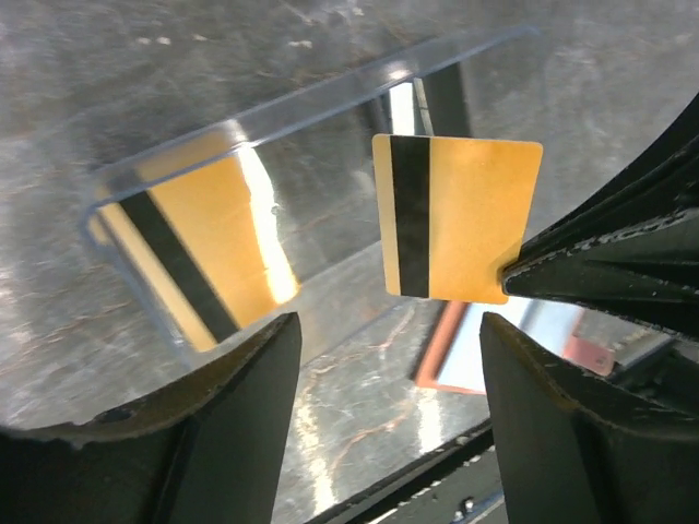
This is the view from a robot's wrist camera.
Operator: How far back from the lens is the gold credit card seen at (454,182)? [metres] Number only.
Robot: 0.156
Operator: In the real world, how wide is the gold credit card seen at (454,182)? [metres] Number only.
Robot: 0.052
